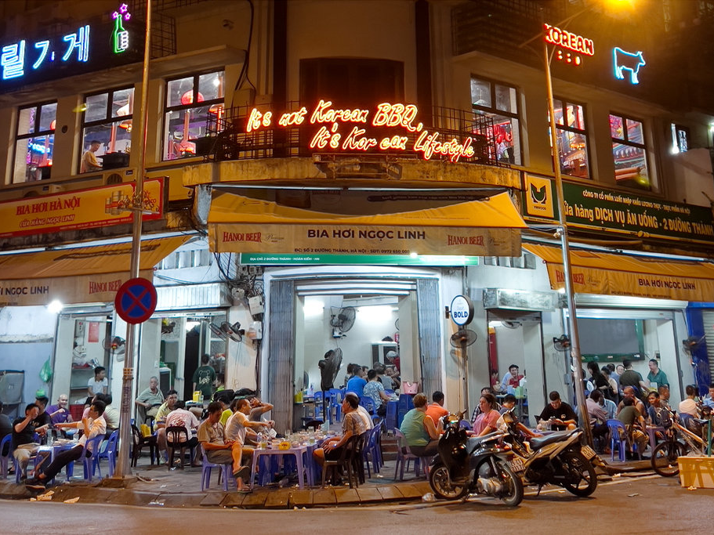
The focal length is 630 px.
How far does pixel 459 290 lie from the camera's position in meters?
14.4

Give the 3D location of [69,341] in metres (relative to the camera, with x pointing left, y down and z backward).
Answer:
(7.48, 1.91, -16.31)

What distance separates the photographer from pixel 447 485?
8862 millimetres

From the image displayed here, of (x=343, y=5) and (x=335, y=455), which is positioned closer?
(x=335, y=455)

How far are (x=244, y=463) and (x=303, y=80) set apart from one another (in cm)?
853

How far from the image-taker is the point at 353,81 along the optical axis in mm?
14148

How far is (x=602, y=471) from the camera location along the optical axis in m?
10.9

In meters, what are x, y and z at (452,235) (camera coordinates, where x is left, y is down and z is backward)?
(-1.87, -0.63, -12.31)

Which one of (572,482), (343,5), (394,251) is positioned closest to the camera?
(572,482)

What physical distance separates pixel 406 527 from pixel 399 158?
26.3 feet

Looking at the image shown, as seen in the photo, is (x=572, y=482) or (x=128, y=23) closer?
(x=572, y=482)

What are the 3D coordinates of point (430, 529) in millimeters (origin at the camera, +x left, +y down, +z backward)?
(-786, 2794, -6709)

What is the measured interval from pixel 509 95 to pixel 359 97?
14.4 feet

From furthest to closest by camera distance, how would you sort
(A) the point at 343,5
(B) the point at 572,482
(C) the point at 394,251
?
(A) the point at 343,5, (C) the point at 394,251, (B) the point at 572,482

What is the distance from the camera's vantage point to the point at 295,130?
13271 mm

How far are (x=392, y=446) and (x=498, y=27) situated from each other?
10096 mm

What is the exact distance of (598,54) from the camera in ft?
56.2

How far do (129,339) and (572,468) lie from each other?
279 inches

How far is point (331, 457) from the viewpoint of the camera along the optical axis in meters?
9.63

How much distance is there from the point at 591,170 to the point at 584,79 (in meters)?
2.38

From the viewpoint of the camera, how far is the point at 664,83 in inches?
718

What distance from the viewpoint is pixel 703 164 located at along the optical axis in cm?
1780

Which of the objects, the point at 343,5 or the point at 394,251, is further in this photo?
the point at 343,5
